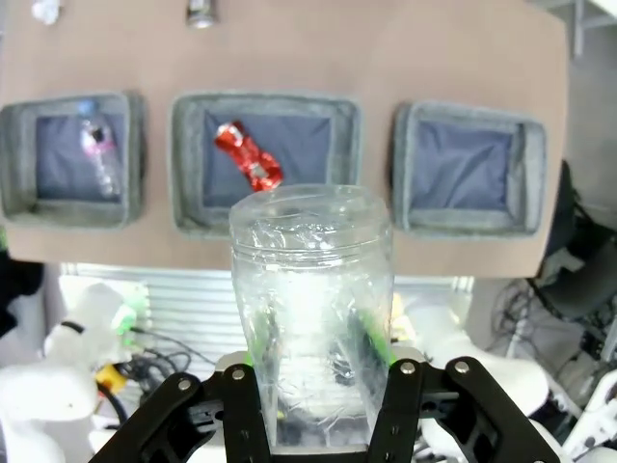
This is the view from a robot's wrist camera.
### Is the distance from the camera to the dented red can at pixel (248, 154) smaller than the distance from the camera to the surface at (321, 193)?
No

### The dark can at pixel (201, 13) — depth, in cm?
Somewhere near 45 cm.

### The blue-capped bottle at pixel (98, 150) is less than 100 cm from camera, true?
Yes

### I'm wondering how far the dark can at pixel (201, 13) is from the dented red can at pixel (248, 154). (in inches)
Around 10 in.

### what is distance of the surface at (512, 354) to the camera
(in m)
The camera is 1.94 m from the surface at (512, 354).

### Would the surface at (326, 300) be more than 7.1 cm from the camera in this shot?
Yes

